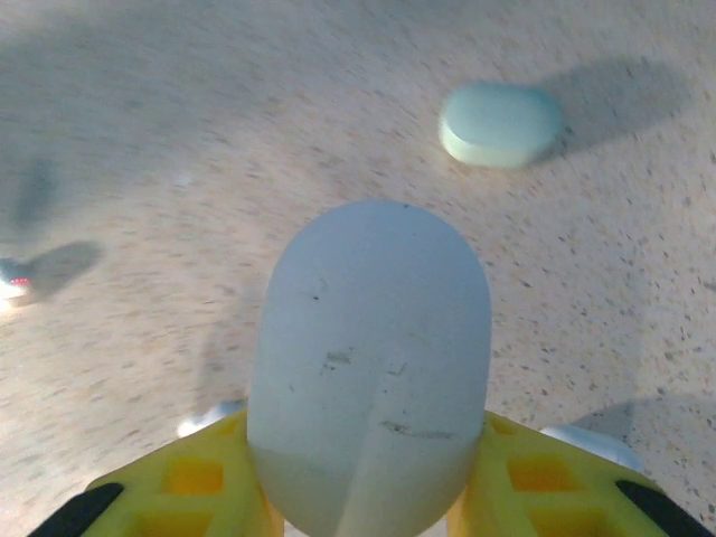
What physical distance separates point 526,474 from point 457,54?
0.257 m

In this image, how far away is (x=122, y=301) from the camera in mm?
227

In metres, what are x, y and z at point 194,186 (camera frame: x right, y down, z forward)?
(-0.093, -0.049, 0.245)

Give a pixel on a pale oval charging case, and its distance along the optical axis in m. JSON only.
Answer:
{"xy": [370, 369], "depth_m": 0.071}

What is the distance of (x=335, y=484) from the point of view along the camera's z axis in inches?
2.75

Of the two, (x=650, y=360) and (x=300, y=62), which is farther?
(x=300, y=62)

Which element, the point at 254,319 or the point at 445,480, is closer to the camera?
the point at 445,480

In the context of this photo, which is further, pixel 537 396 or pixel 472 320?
pixel 537 396

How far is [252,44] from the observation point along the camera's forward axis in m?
0.273

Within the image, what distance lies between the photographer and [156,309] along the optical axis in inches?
8.85

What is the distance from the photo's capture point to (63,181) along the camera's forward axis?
0.818 feet

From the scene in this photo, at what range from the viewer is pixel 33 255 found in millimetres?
236

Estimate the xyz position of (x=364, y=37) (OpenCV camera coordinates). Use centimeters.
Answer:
(0.3, -14.7, 27.1)

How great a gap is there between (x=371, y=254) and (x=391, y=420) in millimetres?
27

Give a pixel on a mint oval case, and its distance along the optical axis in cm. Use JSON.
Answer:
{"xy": [500, 123], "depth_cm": 22.1}

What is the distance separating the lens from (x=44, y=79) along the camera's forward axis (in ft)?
0.889

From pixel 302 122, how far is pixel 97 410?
18.6 centimetres

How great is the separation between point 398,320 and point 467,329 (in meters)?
0.012

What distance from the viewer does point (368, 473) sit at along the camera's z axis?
0.070 meters
